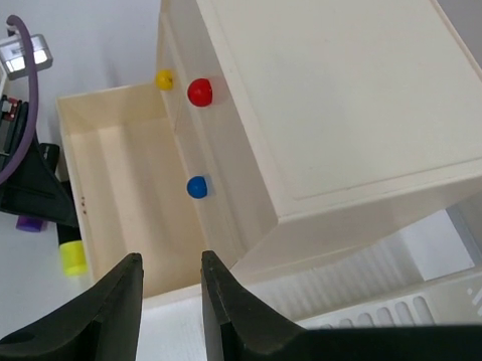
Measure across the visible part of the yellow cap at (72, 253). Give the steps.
Actual span ≈ 3.3 cm
Opposite edges: (70, 242), (76, 274)
Span in pixels = sqrt((76 - 70)^2 + (274 - 242)^2) = 33 px
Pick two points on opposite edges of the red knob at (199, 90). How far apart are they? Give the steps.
Actual span ≈ 1.8 cm
Opposite edges: (199, 78), (199, 107)
Span in pixels = 107 - 78 = 29 px
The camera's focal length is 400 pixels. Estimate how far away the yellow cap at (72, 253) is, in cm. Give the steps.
Depth = focal length * actual span / span in pixels = 400 * 3.3 / 33 = 40.0 cm
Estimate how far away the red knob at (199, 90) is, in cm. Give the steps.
Depth = focal length * actual span / span in pixels = 400 * 1.8 / 29 = 24.8 cm
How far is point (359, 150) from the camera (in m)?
0.22
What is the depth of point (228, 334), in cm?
7.5
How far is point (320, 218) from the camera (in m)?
0.21
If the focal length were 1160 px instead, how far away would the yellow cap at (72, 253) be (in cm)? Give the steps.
Depth = focal length * actual span / span in pixels = 1160 * 3.3 / 33 = 116.0 cm
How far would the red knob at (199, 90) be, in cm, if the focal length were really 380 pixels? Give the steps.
Depth = focal length * actual span / span in pixels = 380 * 1.8 / 29 = 23.6 cm
